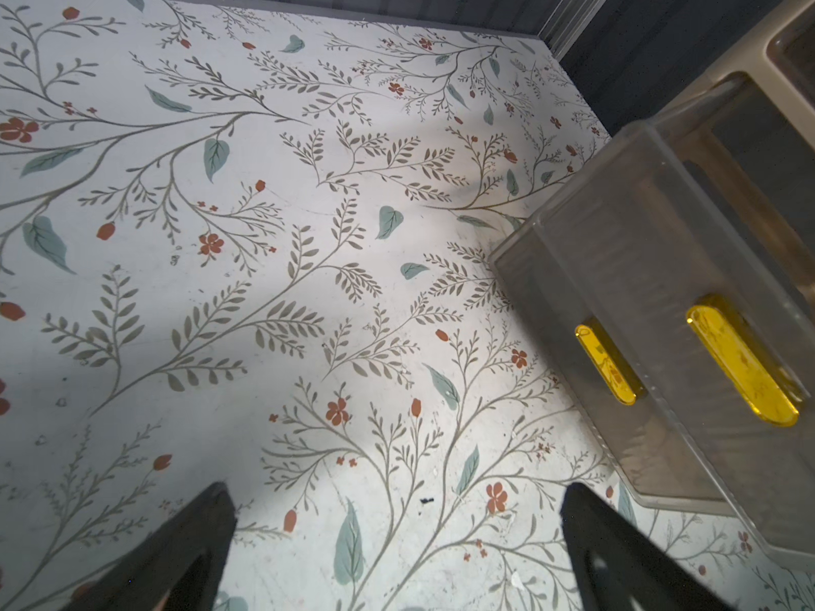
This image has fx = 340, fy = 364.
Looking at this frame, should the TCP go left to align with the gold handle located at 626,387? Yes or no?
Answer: no
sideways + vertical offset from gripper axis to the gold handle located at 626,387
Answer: 5.1 in to the right and 1.5 in down
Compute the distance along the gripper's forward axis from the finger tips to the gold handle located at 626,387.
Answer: 3.5 in
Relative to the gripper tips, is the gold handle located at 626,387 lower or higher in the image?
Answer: higher
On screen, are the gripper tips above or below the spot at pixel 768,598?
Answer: above
